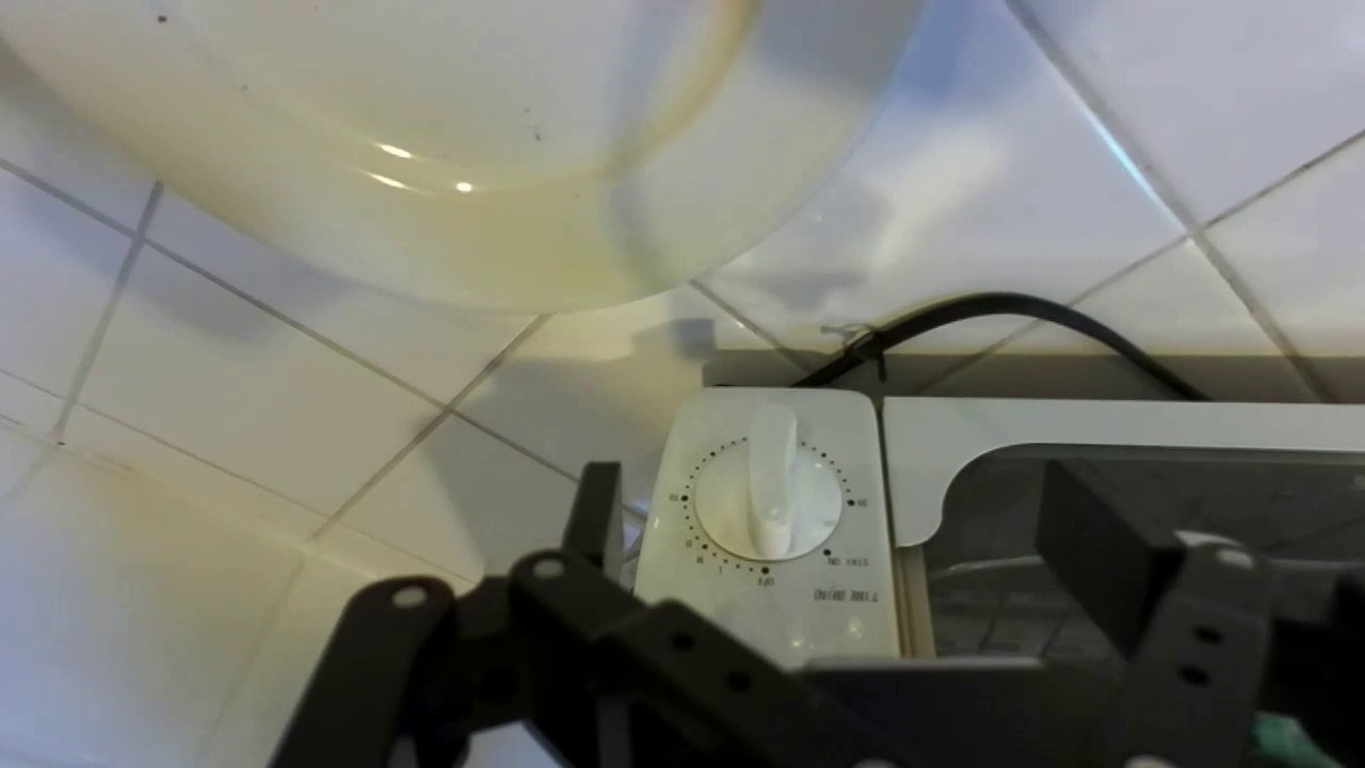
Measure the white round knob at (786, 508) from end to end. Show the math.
Physical size ≈ 3.4 cm
Edge pixels: (726, 449), (821, 543)
Size in pixels = √((821 - 726)² + (543 - 449)²) = 134 px
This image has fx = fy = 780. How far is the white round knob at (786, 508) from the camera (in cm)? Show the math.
Distance from the camera = focal length · physical size / size in pixels = 780 · 3.4 / 134 = 19.8 cm
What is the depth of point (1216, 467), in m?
0.222
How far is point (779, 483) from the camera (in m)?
0.195
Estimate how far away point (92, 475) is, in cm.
34.4
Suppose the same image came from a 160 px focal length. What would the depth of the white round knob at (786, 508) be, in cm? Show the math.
Distance from the camera = focal length · physical size / size in pixels = 160 · 3.4 / 134 = 4.1 cm
